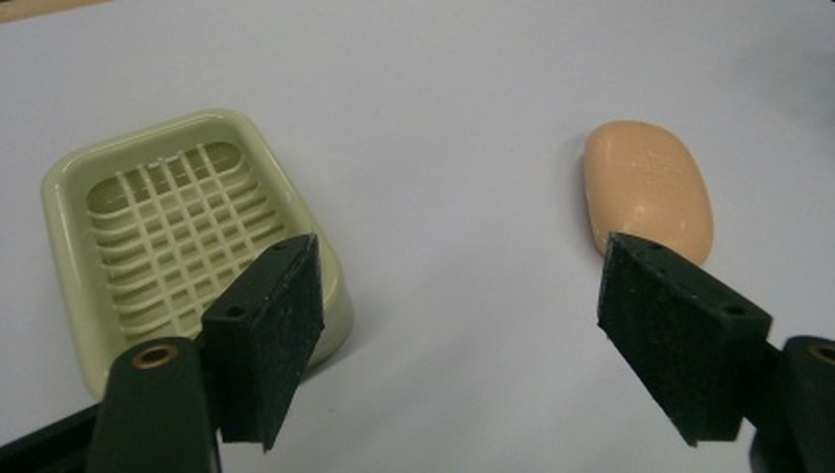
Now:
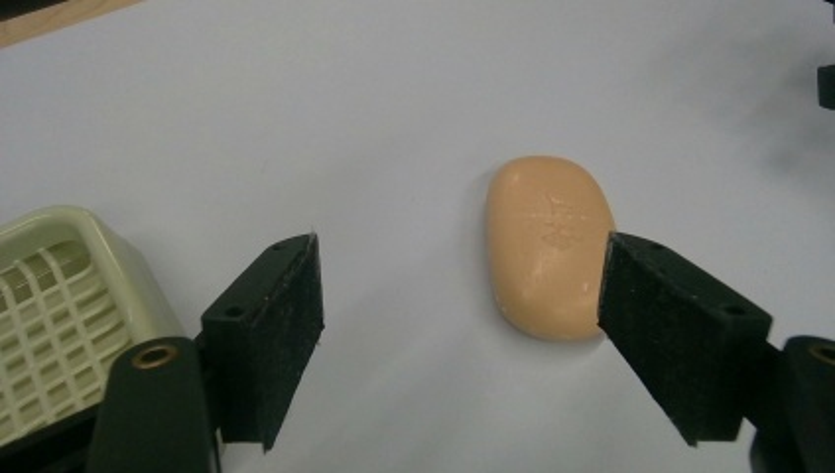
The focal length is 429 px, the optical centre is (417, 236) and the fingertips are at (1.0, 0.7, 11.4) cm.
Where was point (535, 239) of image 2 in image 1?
[636, 182]
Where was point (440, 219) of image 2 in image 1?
[538, 168]
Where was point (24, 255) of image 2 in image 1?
[186, 147]
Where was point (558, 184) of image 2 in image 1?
[653, 142]
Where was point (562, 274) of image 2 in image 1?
[662, 213]
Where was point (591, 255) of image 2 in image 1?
[686, 200]
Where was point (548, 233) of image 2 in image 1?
[648, 179]
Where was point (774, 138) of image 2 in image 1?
out of view
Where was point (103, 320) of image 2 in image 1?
[253, 208]
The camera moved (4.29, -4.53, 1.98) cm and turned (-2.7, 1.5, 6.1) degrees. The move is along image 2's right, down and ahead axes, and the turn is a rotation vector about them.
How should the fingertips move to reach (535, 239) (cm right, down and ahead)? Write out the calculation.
Same point in image 1: (636, 182)
Lens distortion: small
Corrected for the turn = (636, 182) rotated by (2.7, -1.5, -6.1) degrees = (616, 140)
Parallax in y = 140 - 239 = -99 px
Pixels from centre = 140 - 236 = -96 px
Depth = (focal length * move down - pixels from centre * move ahead) / parallax = (429 * (-4.53) - (-96) * 1.98) / (-99) = (-1943.37 - (-190.08)) / (-99) = -1753.29 / (-99) = 17.7 cm
Right of the camera = (x - centre x) * depth / focal length = (535 - 417) * 17.7 / 429 = 4.9 cm
Down from the camera = (y - centre y) * depth / focal length = (239 - 236) * 17.7 / 429 = 0.1 cm
Offset = (right, down, depth) - fingertips = (4.9, 0.1, 17.7) - (1.0, 0.7, 11.4) = (3.9, -0.6, 6.3) cm
Would the fingertips close on that exact spot? no
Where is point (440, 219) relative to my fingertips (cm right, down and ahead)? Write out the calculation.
Same point in image 1: (538, 168)
Lens distortion: small
Corrected for the turn = (538, 168) rotated by (2.7, -1.5, -6.1) degrees = (518, 136)
Parallax in y = 136 - 219 = -83 px
Pixels from centre = 136 - 236 = -100 px
Depth = (focal length * move down - pixels from centre * move ahead) / parallax = (429 * (-4.53) - (-100) * 1.98) / (-83) = (-1943.37 - (-198)) / (-83) = -1745.37 / (-83) = 21.0 cm
Right of the camera = (x - centre x) * depth / focal length = (440 - 417) * 21.0 / 429 = 1.1 cm
Down from the camera = (y - centre y) * depth / focal length = (219 - 236) * 21.0 / 429 = -0.8 cm
Offset = (right, down, depth) - fingertips = (1.1, -0.8, 21.0) - (1.0, 0.7, 11.4) = (0.1, -1.5, 9.6) cm
Would the fingertips close on that exact spot? no
